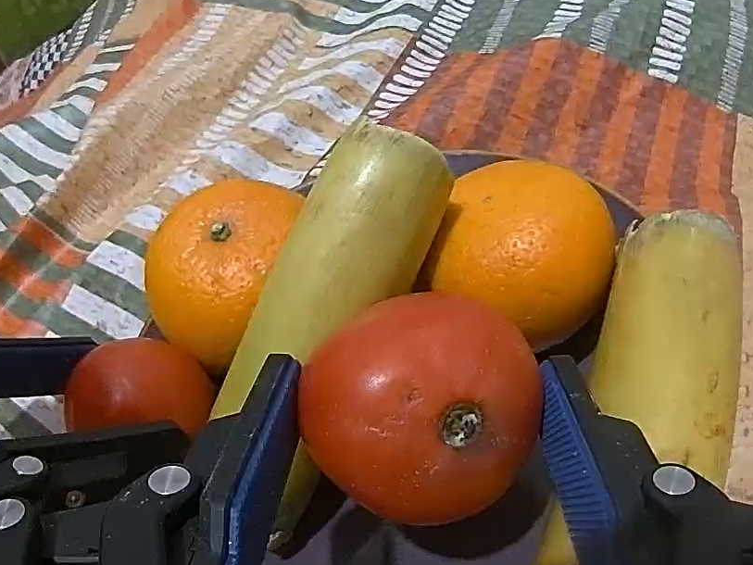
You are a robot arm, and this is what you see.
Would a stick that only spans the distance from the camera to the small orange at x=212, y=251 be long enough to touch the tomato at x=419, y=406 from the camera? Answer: yes
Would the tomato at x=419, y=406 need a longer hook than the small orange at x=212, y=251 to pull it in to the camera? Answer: no
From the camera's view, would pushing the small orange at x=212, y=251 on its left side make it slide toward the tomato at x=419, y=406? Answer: yes
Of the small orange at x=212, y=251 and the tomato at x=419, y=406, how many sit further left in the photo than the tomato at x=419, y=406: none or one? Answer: one
